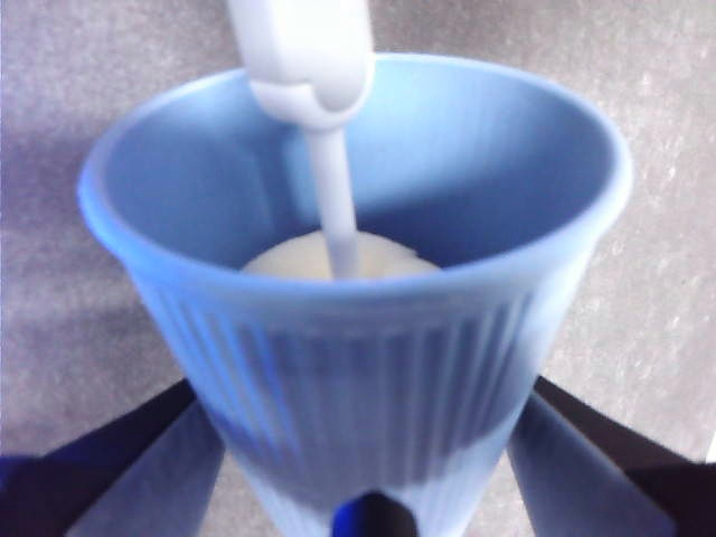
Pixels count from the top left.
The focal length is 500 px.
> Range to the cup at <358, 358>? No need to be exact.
6 cm
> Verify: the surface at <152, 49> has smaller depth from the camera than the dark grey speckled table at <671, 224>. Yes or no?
Yes
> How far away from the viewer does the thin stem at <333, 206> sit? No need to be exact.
12 cm
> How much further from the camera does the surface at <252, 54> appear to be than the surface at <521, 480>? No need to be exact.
4 cm
